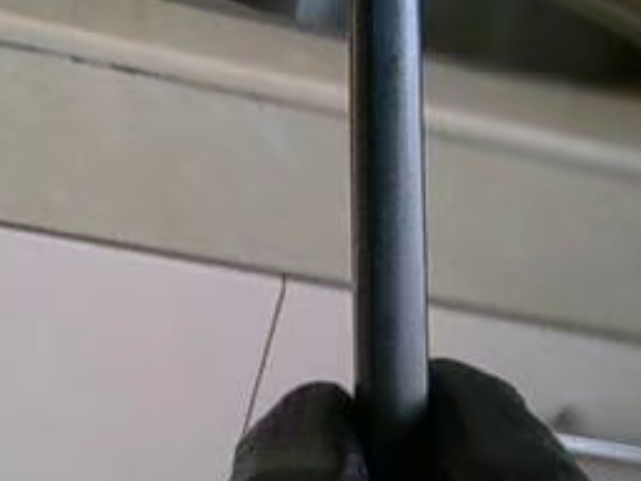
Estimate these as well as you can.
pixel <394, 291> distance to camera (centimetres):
9.2
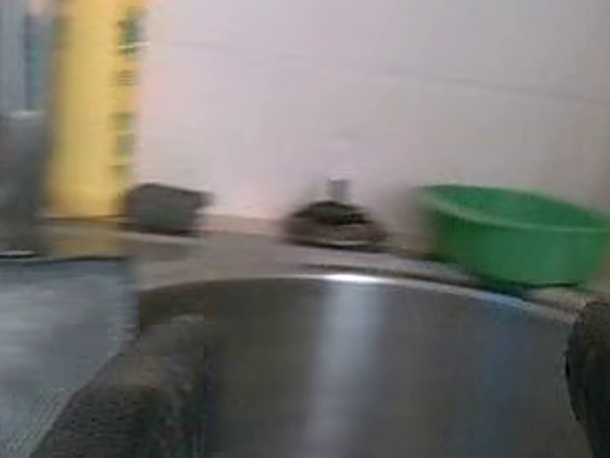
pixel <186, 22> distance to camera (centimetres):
55.3
